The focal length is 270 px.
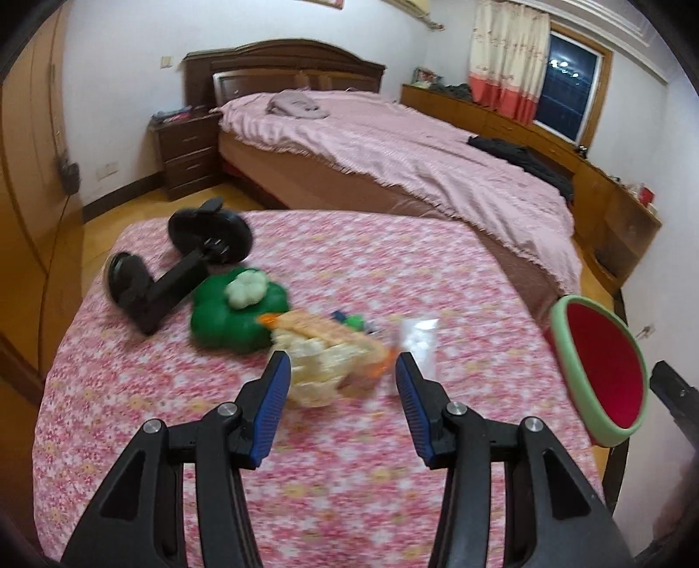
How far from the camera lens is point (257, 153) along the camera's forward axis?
3.838 ft

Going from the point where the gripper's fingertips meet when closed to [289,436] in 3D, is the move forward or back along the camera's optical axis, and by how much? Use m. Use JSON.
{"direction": "forward", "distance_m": 0.039}

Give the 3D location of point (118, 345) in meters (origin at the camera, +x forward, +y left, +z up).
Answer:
(0.186, 0.220, -0.055)

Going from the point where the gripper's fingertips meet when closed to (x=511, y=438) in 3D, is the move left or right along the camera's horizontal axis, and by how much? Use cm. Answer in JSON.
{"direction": "right", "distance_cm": 5.3}

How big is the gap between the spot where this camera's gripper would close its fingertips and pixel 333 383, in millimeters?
38

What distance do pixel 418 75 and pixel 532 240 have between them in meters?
3.348

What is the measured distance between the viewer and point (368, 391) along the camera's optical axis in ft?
0.662

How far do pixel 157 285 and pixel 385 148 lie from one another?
0.921 m

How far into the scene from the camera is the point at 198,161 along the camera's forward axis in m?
1.378

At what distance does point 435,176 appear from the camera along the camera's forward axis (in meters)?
0.761

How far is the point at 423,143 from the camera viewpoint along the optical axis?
1114mm

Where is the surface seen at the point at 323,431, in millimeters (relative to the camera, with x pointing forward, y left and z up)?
(175, 17, -104)

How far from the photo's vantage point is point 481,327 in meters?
0.263

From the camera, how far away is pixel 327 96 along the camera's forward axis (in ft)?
5.540

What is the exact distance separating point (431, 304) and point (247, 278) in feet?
0.616

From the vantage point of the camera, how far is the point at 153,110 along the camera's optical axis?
1.143 meters

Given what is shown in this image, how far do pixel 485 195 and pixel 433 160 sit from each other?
0.298m

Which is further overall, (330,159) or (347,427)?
(330,159)

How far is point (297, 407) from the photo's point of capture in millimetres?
186

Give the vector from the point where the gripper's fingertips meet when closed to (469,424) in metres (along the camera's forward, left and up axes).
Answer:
(-0.063, -0.037, -0.006)

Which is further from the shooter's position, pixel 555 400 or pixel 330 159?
pixel 330 159

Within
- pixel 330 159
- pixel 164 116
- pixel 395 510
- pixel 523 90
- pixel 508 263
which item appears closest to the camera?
pixel 395 510

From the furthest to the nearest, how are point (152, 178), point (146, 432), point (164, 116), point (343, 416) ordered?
1. point (152, 178)
2. point (164, 116)
3. point (343, 416)
4. point (146, 432)

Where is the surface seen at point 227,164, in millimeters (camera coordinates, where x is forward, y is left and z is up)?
(1441, 748, 780)

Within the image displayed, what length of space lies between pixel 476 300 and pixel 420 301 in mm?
76

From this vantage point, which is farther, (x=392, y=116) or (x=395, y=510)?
(x=392, y=116)

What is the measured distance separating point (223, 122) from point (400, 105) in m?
1.616
